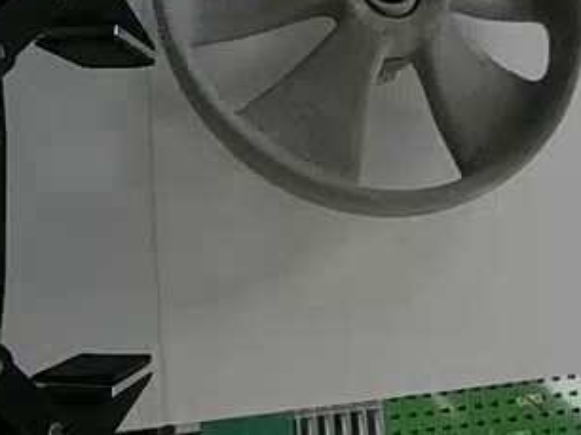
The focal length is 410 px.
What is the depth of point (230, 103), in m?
0.360
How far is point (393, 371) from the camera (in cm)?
34.9
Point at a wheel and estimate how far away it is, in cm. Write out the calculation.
Position in the image: (293, 135)
Opposite edges: (188, 97), (570, 97)
Apparent span = 570 - 188 = 382 px
True span ≈ 24.3 cm
Depth = focal length · true span / apparent span = 410 · 24.3 / 382 = 26.1 cm
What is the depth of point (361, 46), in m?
0.262
